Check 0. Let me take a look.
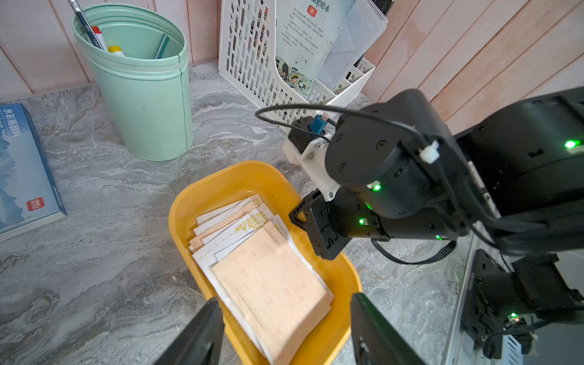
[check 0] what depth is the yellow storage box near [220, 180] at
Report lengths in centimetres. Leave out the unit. 28.0
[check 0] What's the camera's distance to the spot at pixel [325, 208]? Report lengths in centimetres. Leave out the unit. 22.7
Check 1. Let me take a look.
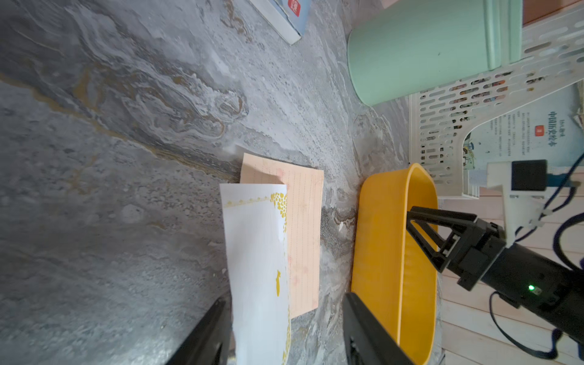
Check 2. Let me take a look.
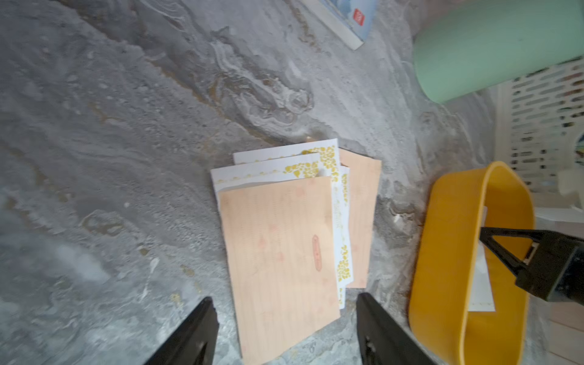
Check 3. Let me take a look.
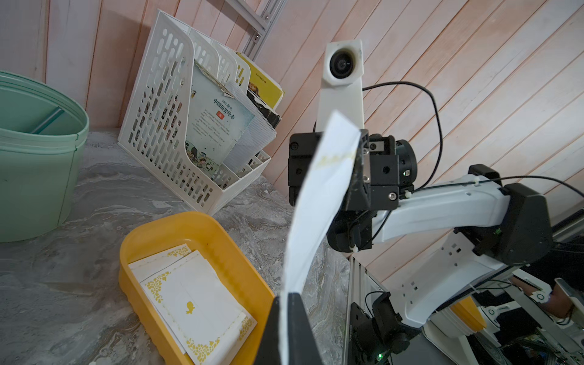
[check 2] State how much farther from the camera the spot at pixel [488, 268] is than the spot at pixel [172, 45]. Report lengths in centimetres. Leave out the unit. 15.3
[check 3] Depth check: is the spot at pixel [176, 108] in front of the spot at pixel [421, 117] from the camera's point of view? Yep
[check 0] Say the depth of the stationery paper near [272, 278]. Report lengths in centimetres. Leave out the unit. 28.1
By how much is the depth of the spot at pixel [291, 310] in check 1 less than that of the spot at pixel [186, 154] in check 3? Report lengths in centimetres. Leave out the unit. 22.2
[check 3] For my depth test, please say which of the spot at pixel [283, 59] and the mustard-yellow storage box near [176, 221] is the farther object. spot at pixel [283, 59]
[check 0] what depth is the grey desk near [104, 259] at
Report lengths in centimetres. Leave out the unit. 24.5
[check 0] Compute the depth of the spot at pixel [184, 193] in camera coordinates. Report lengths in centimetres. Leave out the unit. 25.0
